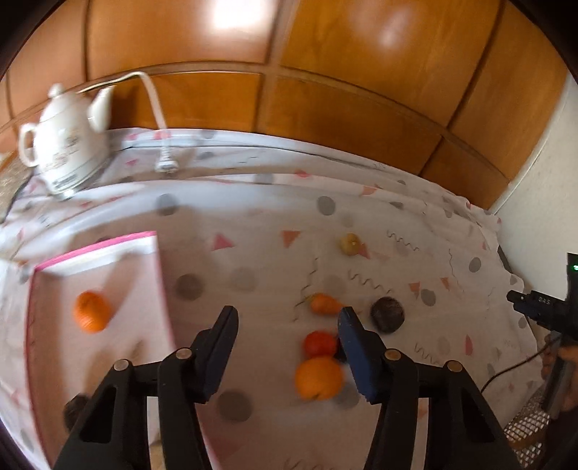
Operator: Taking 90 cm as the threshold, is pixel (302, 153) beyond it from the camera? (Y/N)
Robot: N
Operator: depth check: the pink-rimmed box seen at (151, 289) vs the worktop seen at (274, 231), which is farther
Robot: the worktop
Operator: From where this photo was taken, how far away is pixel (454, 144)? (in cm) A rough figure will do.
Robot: 37 cm
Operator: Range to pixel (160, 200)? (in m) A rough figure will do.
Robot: 0.24 m
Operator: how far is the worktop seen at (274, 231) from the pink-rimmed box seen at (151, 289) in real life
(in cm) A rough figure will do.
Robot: 16 cm
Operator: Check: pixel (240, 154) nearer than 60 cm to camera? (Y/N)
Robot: Y
